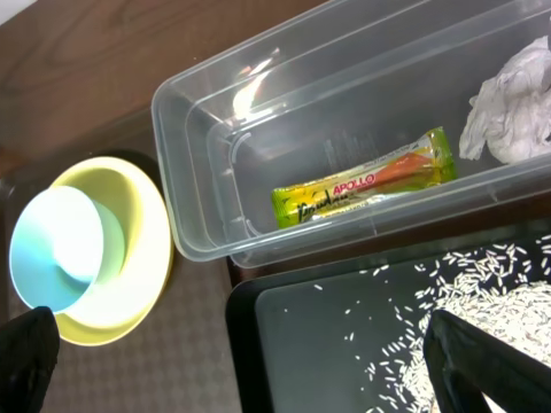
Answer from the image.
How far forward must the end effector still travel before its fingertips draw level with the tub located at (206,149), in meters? Approx. 0.234 m.
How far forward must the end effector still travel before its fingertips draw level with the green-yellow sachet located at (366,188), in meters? Approx. 0.191 m.
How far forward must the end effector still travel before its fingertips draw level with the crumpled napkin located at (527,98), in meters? Approx. 0.184 m.
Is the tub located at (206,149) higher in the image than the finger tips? Yes.
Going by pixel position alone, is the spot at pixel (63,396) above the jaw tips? No.
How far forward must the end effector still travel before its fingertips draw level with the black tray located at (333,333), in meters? Approx. 0.150 m.
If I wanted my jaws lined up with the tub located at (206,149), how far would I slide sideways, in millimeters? 27 mm left, approximately.
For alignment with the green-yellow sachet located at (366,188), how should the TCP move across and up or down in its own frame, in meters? The gripper should go 0.097 m right and 0.035 m down.
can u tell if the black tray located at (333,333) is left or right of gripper Easy: right.
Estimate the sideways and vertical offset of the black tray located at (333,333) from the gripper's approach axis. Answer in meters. The in-plane displacement from the gripper axis to the black tray located at (333,333) amounts to 0.074 m right and 0.139 m down.
